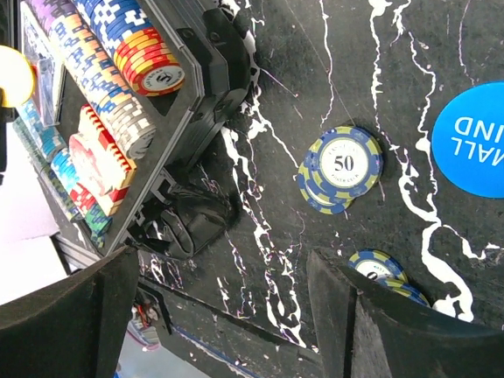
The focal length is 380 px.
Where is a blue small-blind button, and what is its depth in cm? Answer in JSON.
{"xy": [500, 143], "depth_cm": 15.6}
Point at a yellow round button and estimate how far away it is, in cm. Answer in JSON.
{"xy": [1, 67], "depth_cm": 31.1}
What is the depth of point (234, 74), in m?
0.218
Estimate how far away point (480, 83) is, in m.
0.158
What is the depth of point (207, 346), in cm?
46.9
